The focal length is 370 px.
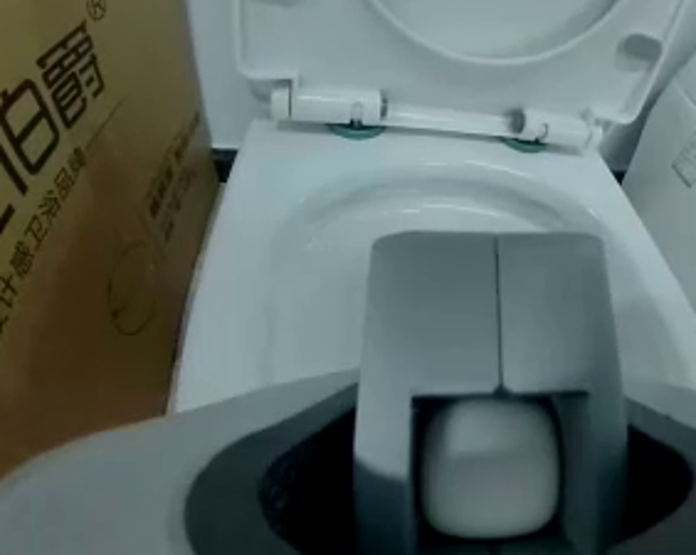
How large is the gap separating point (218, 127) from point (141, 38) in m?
0.28

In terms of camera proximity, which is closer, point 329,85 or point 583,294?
point 583,294

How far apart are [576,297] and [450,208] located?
11.46 inches

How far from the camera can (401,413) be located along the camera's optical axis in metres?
0.08

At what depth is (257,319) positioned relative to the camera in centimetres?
23.3

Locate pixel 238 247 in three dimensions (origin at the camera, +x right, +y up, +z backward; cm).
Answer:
(-7.1, 1.8, -25.0)

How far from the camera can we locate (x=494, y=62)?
23.2cm

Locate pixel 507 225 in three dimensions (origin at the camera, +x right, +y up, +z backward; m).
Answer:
(0.157, 0.048, -0.345)

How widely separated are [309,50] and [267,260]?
15.0 centimetres

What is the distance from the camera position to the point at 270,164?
287 mm

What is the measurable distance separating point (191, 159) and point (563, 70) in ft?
1.91

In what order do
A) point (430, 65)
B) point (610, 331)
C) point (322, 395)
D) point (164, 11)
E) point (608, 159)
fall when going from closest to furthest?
point (610, 331)
point (322, 395)
point (430, 65)
point (164, 11)
point (608, 159)

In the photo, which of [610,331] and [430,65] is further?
[430,65]

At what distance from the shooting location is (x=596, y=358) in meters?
0.07

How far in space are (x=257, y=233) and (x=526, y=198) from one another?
0.782 feet

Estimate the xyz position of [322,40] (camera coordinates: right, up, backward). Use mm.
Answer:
(-27, 165, -236)

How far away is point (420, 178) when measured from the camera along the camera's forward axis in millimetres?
318

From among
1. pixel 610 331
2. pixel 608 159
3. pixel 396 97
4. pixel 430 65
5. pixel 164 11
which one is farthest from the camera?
pixel 608 159

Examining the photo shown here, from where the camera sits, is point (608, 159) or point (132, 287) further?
point (608, 159)

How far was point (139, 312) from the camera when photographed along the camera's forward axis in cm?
48.4

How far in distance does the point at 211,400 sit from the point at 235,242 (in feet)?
0.32

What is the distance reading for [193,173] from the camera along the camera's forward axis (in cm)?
63.2

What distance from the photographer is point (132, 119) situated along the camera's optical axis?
0.42 m
